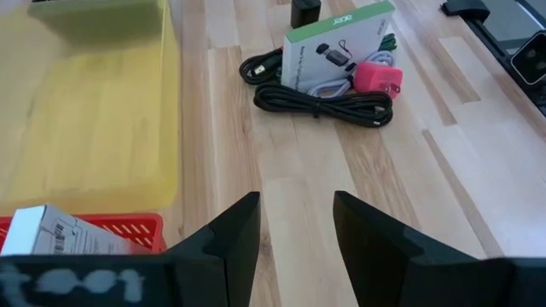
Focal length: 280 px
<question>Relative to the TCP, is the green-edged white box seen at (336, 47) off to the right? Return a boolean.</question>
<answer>true</answer>
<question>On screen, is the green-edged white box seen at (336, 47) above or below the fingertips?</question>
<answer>above</answer>
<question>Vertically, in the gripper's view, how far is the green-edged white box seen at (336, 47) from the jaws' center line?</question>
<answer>up by 6.4 centimetres</answer>
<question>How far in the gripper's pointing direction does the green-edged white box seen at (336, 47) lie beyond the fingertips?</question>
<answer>approximately 19.9 centimetres</answer>
